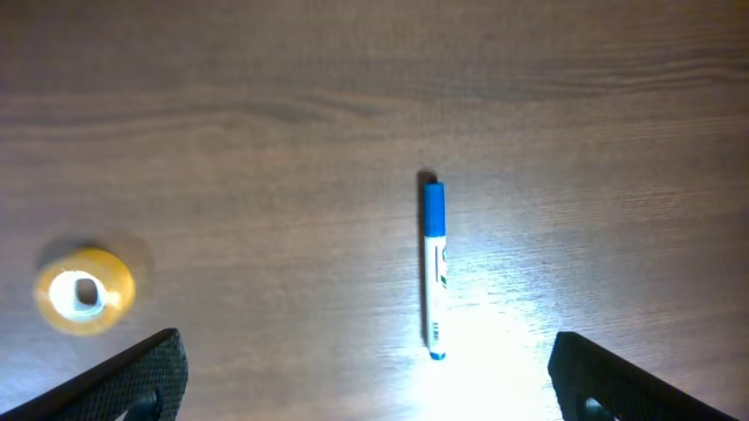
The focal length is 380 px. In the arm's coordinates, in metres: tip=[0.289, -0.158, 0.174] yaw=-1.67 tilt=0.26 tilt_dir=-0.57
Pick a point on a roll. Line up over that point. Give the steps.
Roll: at (84, 292)
Where the gripper would land: (341, 207)
Error right in the picture: about -0.185 m
Error up in the picture: about -0.061 m
Picture right, in the arm's axes = (cos(yaw), sin(yaw)) = (cos(-1.67), sin(-1.67)) = (-0.099, -0.995)
Picture up, in the arm's axes = (-sin(yaw), cos(yaw)) = (0.995, -0.099)
Move = error right * picture right + error up * picture up = -0.185 * (-0.099, -0.995) + (-0.061) * (0.995, -0.099) = (-0.042, 0.190) m
Goal = tip + move = (0.289, -0.158) + (-0.042, 0.190) = (0.247, 0.032) m
Distance to move = sqrt((-0.042)^2 + 0.190^2) = 0.195 m
Already lined up (within 0.02 m)? 0.195 >= 0.02, so no
